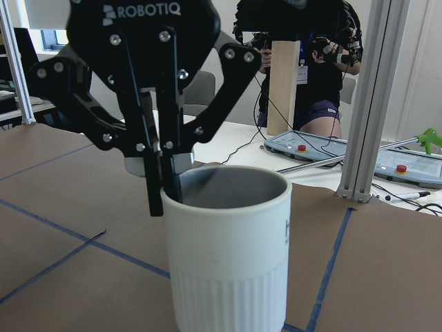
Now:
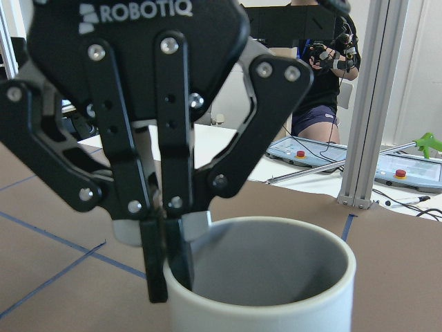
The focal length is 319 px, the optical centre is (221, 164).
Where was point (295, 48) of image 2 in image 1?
[298, 42]
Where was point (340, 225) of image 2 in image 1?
[338, 218]
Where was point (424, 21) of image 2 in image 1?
[430, 16]
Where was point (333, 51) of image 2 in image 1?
[336, 45]
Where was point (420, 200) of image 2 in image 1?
[420, 195]
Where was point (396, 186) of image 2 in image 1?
[396, 181]
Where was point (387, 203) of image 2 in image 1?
[387, 197]
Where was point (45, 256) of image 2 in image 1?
[46, 244]
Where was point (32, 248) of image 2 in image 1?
[33, 236]
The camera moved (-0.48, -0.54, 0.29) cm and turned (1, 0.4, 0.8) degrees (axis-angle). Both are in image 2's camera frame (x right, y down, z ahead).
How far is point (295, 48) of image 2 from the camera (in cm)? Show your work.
Match in image 1: (298, 42)
Lens distortion: small
With the camera's turn undone = (298, 42) rotated by (-1, -0.4, -0.8) degrees = (293, 47)
Shift in x = 293 - 295 = -2 px, too small to triangulate
Depth by eye ≈ 127.8 cm
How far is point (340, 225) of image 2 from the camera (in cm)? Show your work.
Match in image 1: (338, 218)
Lens distortion: small
With the camera's turn undone = (338, 218) rotated by (-1, -0.4, -0.8) degrees = (337, 222)
Shift in x = 337 - 340 = -3 px, too small to triangulate
Depth by eye ≈ 64.4 cm
